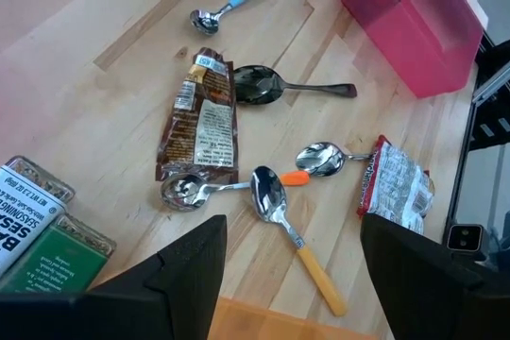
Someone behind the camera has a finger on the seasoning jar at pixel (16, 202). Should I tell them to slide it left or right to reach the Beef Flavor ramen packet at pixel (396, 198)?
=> right
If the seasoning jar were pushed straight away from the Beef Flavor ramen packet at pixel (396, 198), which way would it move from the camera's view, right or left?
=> left
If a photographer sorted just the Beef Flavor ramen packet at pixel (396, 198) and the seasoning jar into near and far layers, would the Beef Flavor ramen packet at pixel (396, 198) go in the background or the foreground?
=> the background
